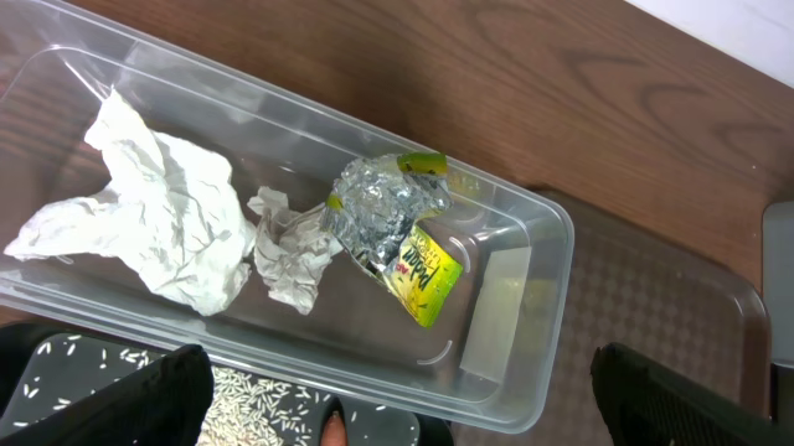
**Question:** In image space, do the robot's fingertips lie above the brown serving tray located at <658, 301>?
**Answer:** no

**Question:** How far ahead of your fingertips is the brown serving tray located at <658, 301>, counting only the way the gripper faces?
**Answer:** around 23.1 cm

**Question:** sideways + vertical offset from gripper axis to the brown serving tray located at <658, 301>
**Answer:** 23.9 cm to the right; 15.6 cm down

